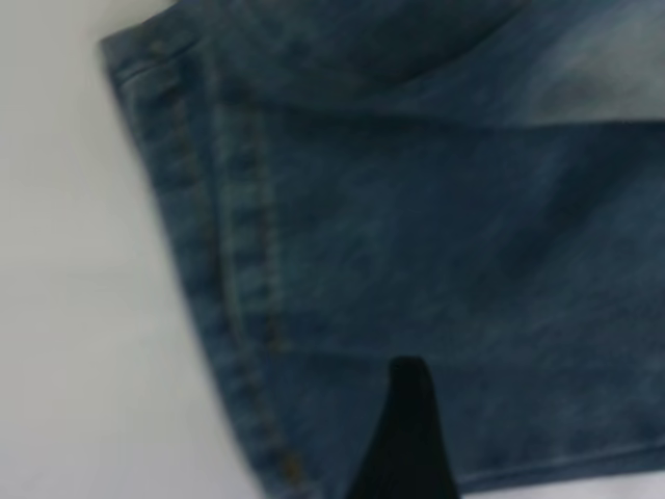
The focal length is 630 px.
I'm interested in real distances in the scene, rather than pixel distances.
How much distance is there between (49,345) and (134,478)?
5.5 cm

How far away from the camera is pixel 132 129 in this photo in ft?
0.74

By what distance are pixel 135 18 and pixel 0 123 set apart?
60 millimetres

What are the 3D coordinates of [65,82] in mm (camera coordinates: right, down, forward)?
(-95, -61, 224)

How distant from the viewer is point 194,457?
0.23 meters

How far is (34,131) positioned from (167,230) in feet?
0.19

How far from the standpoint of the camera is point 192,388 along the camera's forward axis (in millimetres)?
225

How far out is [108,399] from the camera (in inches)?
8.76

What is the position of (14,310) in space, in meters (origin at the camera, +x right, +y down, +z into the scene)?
(-0.113, 0.019, 0.223)

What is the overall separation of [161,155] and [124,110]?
20 millimetres

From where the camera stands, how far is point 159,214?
0.23m

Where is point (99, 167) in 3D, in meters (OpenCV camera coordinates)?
(-0.084, -0.031, 0.225)

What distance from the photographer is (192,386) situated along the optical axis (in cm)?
22.5

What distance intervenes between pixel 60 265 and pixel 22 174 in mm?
35

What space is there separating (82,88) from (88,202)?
4.0 cm

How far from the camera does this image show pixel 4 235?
22.5 centimetres

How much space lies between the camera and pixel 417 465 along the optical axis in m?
0.09

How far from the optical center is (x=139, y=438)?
223 millimetres
